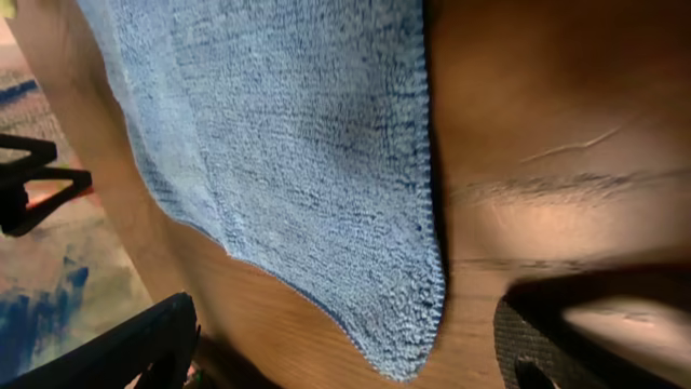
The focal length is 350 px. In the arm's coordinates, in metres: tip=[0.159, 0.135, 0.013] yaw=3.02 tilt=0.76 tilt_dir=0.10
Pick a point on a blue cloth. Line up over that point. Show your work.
Blue cloth: at (270, 90)
Going straight down, the gripper lands at: (398, 269)
Error right in the image ≈ -0.060 m
Error up in the image ≈ 0.044 m
Image right, in the arm's axes = (cos(yaw), sin(yaw)) = (cos(3.02), sin(3.02)) = (-0.993, 0.121)
Image up, in the arm's axes = (-sin(yaw), cos(yaw)) = (-0.121, -0.993)
Move = error right × image right + error up × image up = -0.060 × (-0.993, 0.121) + 0.044 × (-0.121, -0.993) = (0.054, -0.051) m
New position = tip + move = (0.159, 0.135) + (0.054, -0.051) = (0.213, 0.084) m
Length of the move = √(0.054² + (-0.051)²) = 0.074 m
Lined up before the move (within 0.02 m)? 0.074 ≥ 0.02, so no
